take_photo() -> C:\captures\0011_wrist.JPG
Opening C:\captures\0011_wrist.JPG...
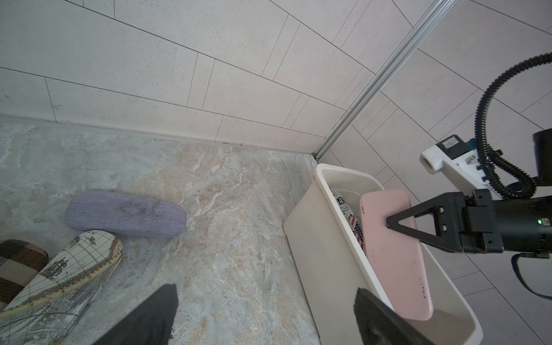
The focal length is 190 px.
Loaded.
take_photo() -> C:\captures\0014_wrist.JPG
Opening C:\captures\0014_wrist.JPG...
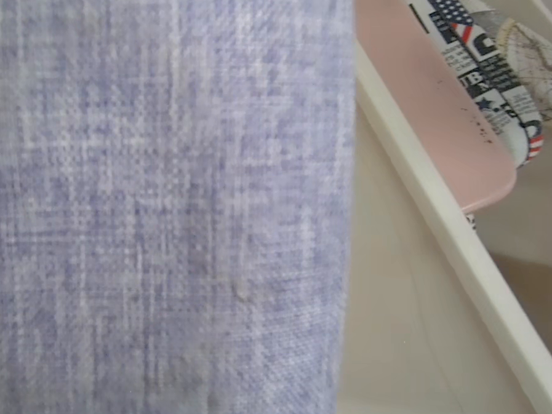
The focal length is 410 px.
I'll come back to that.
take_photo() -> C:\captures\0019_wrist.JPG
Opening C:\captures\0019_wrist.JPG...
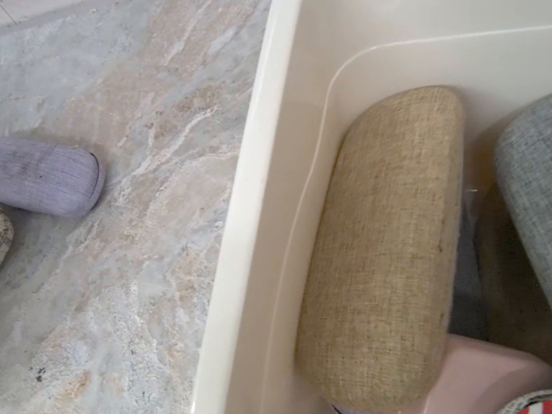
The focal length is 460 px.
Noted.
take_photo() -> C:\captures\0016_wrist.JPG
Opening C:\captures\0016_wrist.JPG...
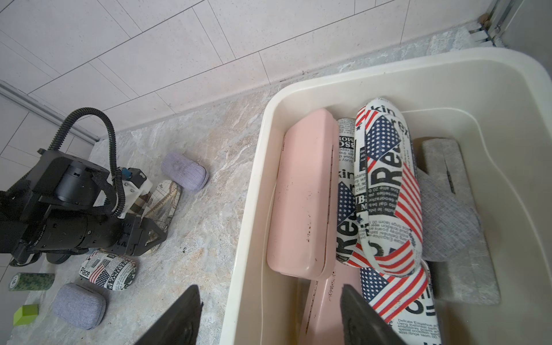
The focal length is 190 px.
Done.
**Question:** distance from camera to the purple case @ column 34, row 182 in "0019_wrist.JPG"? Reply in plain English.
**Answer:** About 41.1 cm.

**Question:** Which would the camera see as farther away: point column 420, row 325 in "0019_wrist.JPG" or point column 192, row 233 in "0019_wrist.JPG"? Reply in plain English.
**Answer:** Point column 192, row 233 in "0019_wrist.JPG" is the more distant one.

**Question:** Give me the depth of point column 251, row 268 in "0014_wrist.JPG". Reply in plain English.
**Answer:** I'd say 6.3 cm.

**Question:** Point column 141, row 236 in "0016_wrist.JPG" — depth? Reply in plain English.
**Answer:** It's 36.9 cm away.

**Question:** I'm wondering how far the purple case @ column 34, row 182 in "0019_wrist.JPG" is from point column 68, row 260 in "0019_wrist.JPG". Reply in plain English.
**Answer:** It comes to 7.3 cm.

